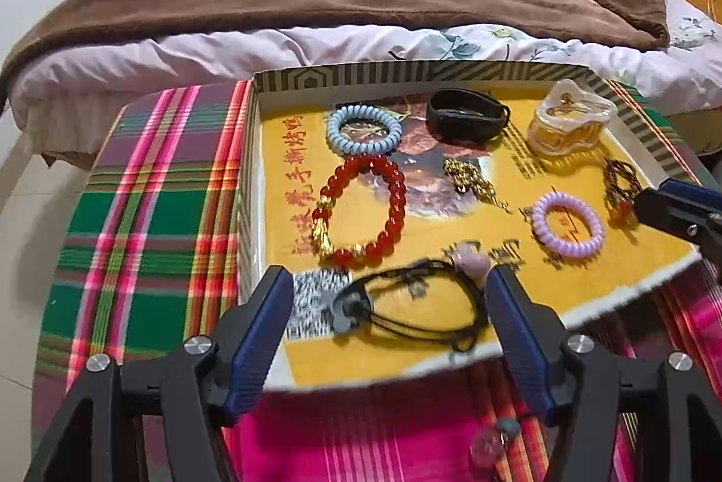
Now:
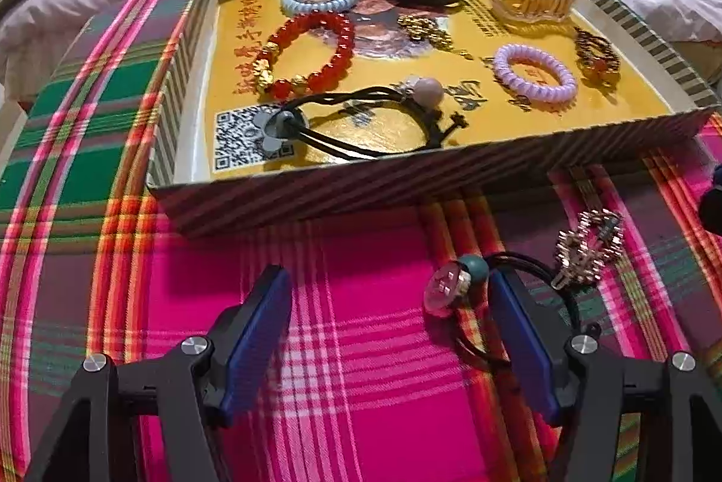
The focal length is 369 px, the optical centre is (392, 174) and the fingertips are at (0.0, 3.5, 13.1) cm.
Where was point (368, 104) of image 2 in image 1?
[422, 274]
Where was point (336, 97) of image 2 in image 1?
[395, 272]
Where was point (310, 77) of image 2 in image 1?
[369, 247]
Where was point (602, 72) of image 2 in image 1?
[627, 214]
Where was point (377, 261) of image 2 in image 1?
[432, 424]
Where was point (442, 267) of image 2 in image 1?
[488, 431]
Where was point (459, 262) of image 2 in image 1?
[498, 427]
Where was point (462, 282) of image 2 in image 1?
[502, 443]
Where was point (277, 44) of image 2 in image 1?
[331, 196]
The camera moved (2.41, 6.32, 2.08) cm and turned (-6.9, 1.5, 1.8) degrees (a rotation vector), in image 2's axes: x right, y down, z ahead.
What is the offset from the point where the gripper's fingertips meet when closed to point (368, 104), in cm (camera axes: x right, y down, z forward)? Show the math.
Same point in image 1: (422, 274)
Lens distortion: small
With the camera's turn undone = (422, 274) rotated by (6.9, -1.5, -1.8) degrees = (414, 227)
Shift in y = 227 - 104 = 123 px
Pixels from centre = 227 - 174 = 53 px
Depth = (focal length * move down - pixels from centre * move ahead) / shift = (369 * 6.32 - 53 * 2.08) / 123 = (2332.08 - 110.24) / 123 = 2221.84 / 123 = 18.1 cm
Right of the camera = (x - centre x) * depth / focal length = (368 - 392) * 18.1 / 369 = -1.2 cm
Down from the camera = (y - centre y) * depth / focal length = (104 - 174) * 18.1 / 369 = -3.4 cm
Offset = (right, down, depth) - fingertips = (-1.2, -3.4, 18.1) - (0.0, 3.5, 13.1) = (-1.2, -6.9, 5.0) cm
If I closed now, would that point be between the fingertips? no
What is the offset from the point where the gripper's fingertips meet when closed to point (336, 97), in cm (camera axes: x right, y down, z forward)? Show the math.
Same point in image 1: (395, 272)
Lens distortion: small
With the camera's turn undone = (395, 272) rotated by (6.9, -1.5, -1.8) degrees = (388, 226)
Shift in y = 226 - 97 = 129 px
Pixels from centre = 226 - 174 = 52 px
Depth = (focal length * move down - pixels from centre * move ahead) / shift = (369 * 6.32 - 52 * 2.08) / 129 = (2332.08 - 108.16) / 129 = 2223.92 / 129 = 17.2 cm
Right of the camera = (x - centre x) * depth / focal length = (336 - 392) * 17.2 / 369 = -2.6 cm
Down from the camera = (y - centre y) * depth / focal length = (97 - 174) * 17.2 / 369 = -3.6 cm
Offset = (right, down, depth) - fingertips = (-2.6, -3.6, 17.2) - (0.0, 3.5, 13.1) = (-2.6, -7.1, 4.1) cm
If I closed now, would that point be between the fingertips? no
